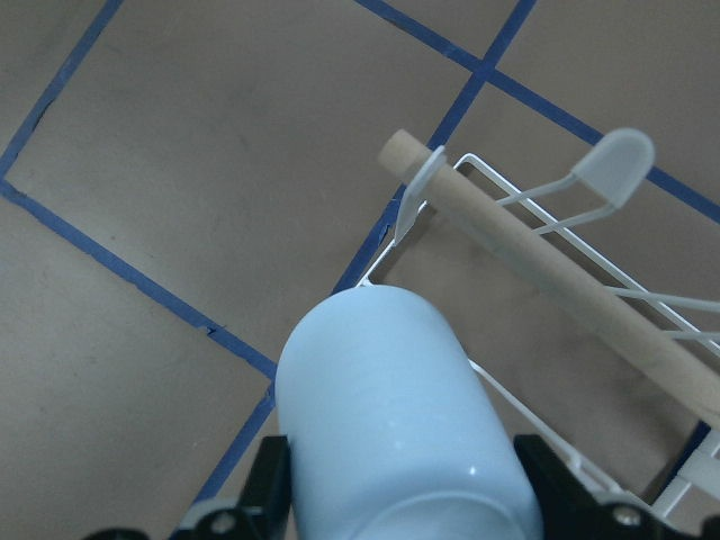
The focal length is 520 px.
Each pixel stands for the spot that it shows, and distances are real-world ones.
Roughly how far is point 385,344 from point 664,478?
0.268 meters

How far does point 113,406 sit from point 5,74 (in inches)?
9.43

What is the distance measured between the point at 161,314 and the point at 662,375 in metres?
0.286

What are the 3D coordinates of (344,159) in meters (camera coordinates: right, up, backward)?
(-0.011, 0.073, -0.343)

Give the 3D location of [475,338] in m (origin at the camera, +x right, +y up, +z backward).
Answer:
(0.071, -0.043, -0.331)

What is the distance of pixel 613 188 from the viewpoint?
7.08 inches

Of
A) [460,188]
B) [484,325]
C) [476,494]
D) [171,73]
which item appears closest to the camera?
[476,494]

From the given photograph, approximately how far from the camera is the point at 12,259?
349 mm

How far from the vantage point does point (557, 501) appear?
0.121 m

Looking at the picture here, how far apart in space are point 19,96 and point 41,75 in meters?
0.020

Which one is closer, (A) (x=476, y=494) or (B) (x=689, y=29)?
(A) (x=476, y=494)

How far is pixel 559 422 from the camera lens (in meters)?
0.325

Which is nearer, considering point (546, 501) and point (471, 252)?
point (546, 501)

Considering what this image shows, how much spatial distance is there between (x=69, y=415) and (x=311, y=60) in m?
0.283

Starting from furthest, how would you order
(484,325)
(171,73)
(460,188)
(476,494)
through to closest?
(171,73) → (484,325) → (460,188) → (476,494)

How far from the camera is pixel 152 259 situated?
345mm

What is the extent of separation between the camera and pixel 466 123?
34.1cm

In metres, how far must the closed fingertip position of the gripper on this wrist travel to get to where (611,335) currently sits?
0.079

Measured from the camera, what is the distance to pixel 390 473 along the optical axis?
11.7cm

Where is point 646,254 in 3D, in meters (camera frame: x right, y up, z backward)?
(0.179, 0.010, -0.330)

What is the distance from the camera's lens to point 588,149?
1.105ft

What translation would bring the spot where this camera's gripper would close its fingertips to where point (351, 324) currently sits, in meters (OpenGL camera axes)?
(-0.015, 0.041, -0.001)

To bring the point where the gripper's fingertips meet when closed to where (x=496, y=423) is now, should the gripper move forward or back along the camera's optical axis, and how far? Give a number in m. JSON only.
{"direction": "back", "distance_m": 0.023}

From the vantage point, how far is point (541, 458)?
135mm

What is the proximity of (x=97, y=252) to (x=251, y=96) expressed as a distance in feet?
0.478

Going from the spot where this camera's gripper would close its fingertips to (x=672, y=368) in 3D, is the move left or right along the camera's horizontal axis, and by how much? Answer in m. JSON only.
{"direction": "right", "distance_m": 0.090}

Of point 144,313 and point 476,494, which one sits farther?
point 144,313
